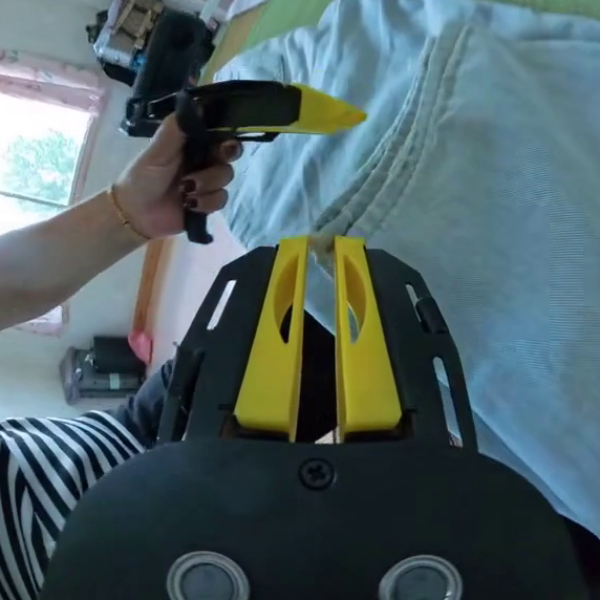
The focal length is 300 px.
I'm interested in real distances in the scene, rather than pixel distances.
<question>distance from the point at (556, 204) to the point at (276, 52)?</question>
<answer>19.5 in</answer>
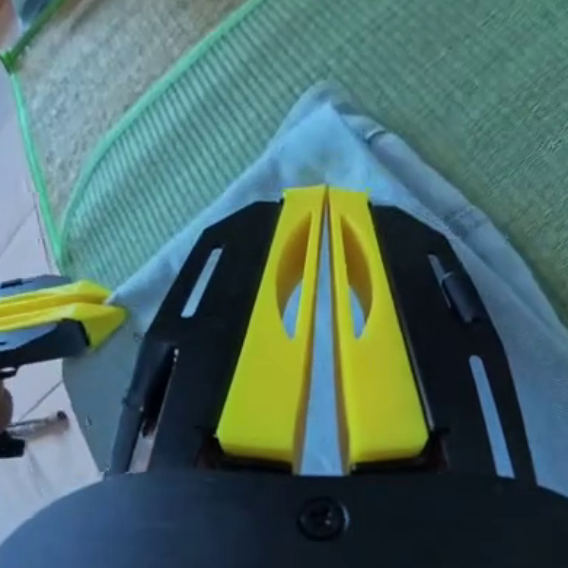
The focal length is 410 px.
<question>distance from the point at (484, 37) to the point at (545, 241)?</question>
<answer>6.4 in</answer>
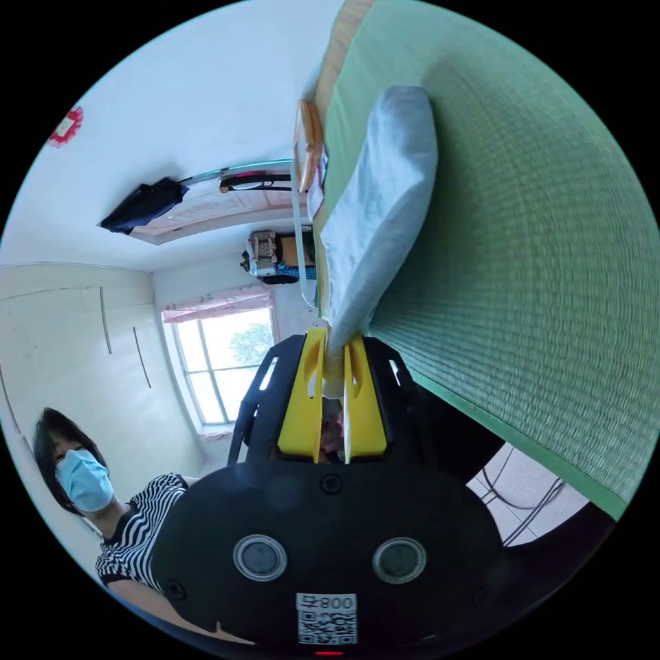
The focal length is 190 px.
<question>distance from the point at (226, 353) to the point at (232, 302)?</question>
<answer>47.6 in</answer>
